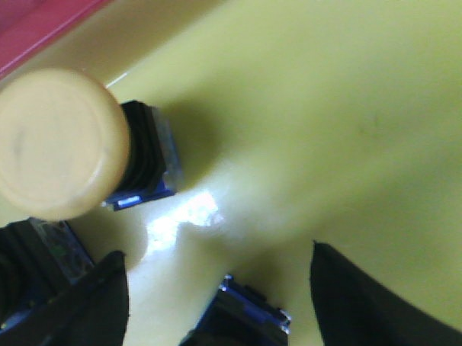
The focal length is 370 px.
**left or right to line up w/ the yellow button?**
Left, that's it.

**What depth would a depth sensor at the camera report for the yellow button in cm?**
The camera is 9.3 cm from the yellow button.

